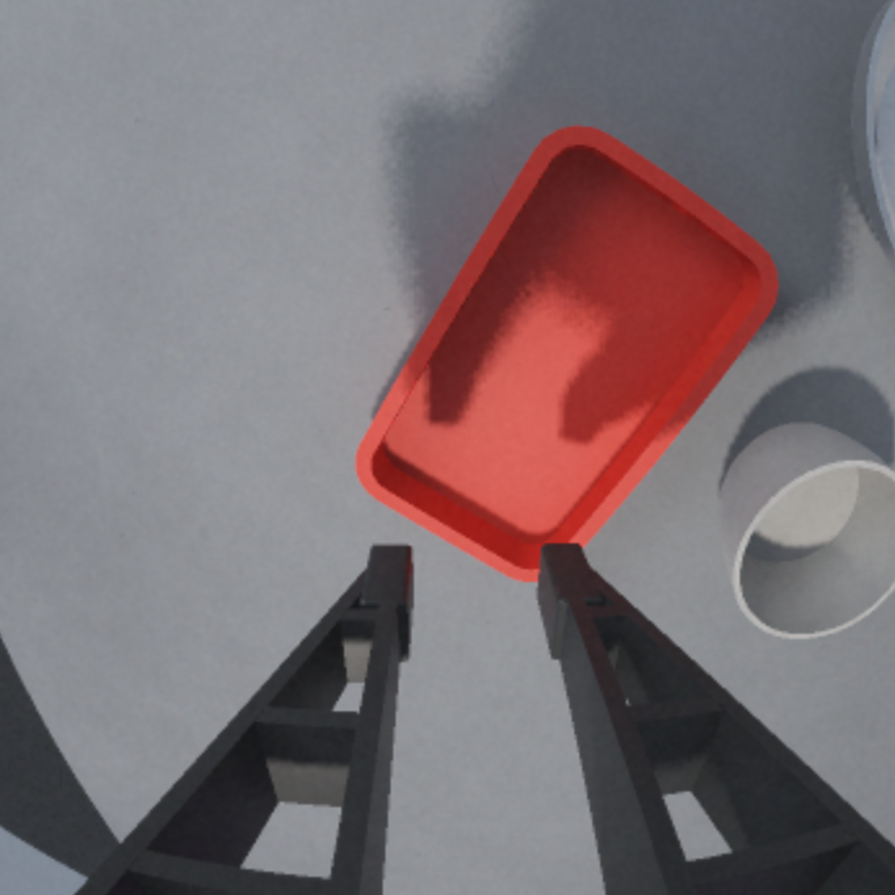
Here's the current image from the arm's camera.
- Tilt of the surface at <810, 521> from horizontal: 0 deg
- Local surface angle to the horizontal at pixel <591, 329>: 0 deg
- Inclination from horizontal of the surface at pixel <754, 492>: 88 deg
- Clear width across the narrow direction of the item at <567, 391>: 0.06 meters
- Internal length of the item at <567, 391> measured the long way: 0.10 meters
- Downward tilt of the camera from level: 64 deg
